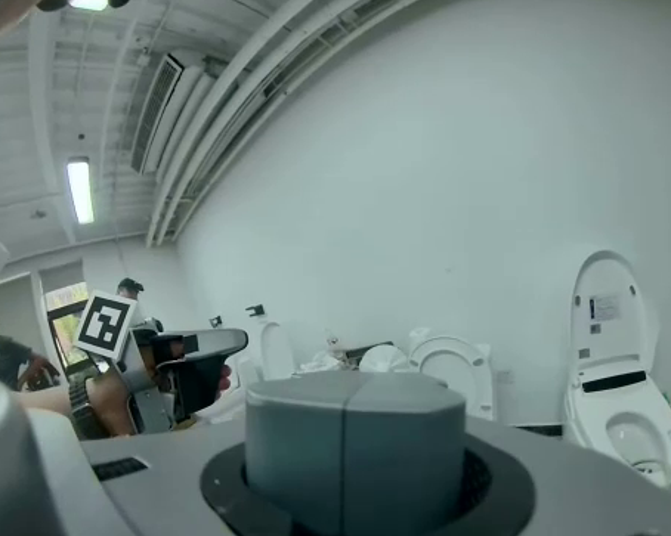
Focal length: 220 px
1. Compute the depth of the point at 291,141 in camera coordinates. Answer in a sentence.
I'd say 5.0 ft.
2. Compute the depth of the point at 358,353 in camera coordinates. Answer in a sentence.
I'd say 3.8 ft.
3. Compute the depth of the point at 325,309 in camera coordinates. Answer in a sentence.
I'd say 5.0 ft.
